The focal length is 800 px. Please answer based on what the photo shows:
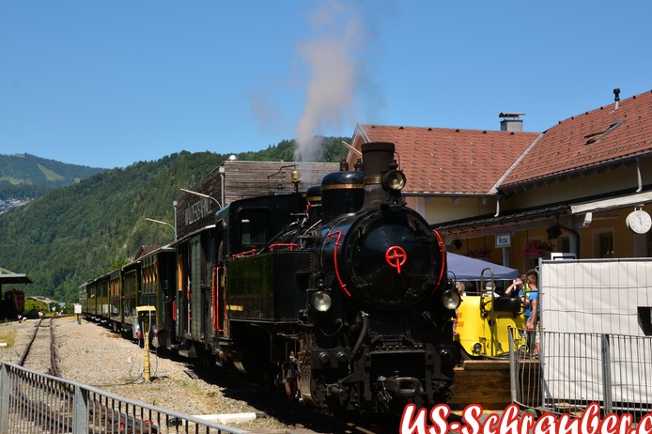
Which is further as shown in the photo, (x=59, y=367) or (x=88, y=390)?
(x=59, y=367)

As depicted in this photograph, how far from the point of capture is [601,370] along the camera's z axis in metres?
10.1

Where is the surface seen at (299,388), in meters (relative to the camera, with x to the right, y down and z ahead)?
(-0.32, 2.06, 9.56)

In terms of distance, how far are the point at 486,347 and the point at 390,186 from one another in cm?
450

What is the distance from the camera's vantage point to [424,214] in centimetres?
2366

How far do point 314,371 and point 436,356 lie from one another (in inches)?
58.6

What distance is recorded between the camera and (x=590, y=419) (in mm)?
9311

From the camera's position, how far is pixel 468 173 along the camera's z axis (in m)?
24.2

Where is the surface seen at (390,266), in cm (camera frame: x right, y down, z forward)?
(77, 59, 950)

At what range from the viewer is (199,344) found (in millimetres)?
15789

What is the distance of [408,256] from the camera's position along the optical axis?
31.6 feet

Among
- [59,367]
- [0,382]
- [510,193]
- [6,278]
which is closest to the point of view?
[0,382]

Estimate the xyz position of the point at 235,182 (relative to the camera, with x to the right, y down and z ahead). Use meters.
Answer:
(-4.51, -1.71, 39.62)

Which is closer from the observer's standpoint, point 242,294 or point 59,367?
point 242,294

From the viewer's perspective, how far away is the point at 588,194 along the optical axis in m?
19.1

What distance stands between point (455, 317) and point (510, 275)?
6.01 meters

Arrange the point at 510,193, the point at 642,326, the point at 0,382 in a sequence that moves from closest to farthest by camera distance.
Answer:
the point at 0,382 < the point at 642,326 < the point at 510,193

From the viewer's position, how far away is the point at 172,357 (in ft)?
67.6

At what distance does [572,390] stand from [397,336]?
2615 millimetres

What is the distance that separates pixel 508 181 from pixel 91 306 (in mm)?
34560

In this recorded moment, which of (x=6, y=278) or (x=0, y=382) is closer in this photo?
(x=0, y=382)

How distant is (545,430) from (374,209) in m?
3.24

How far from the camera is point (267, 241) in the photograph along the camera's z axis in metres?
12.2
